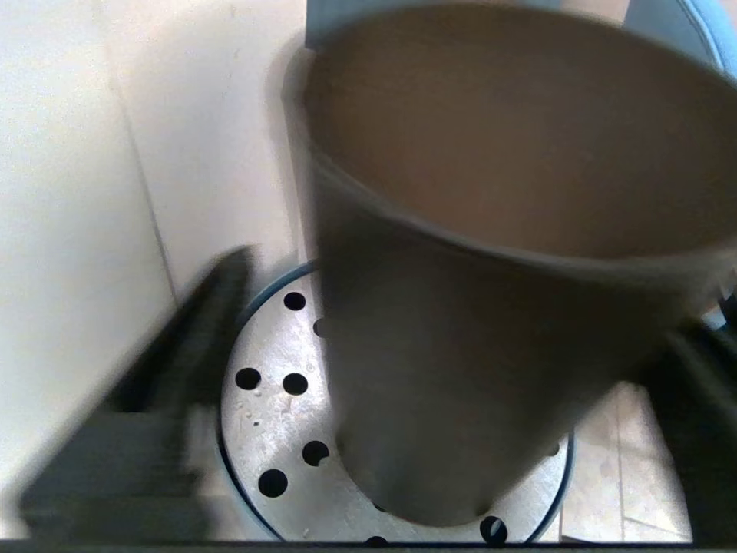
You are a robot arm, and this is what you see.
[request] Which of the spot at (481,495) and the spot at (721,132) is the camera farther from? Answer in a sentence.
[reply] Of the spot at (481,495) and the spot at (721,132), the one sitting further away is the spot at (481,495).
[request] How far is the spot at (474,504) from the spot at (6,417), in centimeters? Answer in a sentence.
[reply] A string stretched from the spot at (474,504) to the spot at (6,417) would measure 10.8 centimetres.
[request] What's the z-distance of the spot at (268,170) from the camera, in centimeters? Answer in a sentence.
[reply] The depth of the spot at (268,170) is 15.2 centimetres.
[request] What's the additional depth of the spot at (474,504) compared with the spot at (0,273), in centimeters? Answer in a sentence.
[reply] Relative to the spot at (0,273), the spot at (474,504) is further back by 4.0 centimetres.
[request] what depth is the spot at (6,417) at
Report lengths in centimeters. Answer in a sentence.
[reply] The range from the camera to the spot at (6,417) is 10.9 centimetres.
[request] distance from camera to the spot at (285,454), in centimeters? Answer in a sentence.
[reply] As far as I can tell, the spot at (285,454) is 15.1 centimetres from the camera.
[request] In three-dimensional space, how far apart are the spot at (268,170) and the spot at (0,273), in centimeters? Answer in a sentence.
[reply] The spot at (0,273) lies at a distance from the spot at (268,170) of about 8.1 centimetres.
